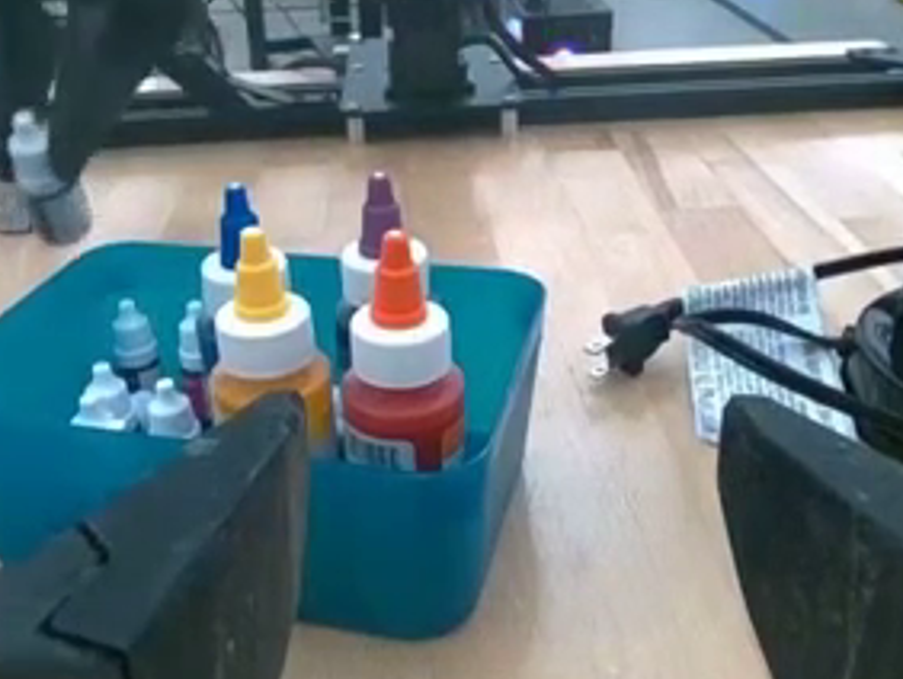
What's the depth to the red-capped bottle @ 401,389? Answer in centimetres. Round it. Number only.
27
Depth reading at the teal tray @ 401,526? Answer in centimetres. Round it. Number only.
28
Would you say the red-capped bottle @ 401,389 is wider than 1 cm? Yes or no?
yes
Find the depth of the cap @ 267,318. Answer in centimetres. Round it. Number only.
28
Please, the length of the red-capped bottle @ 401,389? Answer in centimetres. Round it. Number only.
6
